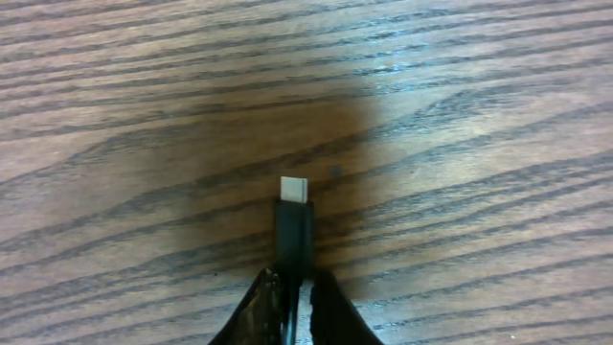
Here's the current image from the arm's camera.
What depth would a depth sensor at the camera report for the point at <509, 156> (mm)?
88 millimetres
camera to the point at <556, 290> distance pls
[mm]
94 millimetres
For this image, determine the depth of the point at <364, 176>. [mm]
91 millimetres
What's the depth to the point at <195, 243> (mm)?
97 millimetres
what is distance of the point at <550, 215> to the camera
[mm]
90 millimetres
